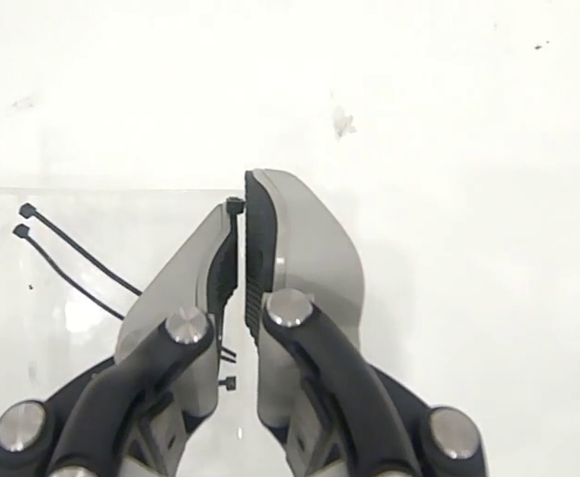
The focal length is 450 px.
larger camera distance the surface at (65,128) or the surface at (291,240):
surface at (65,128)
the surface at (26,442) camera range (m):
0.065
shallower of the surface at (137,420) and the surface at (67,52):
surface at (137,420)
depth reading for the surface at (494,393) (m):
0.187
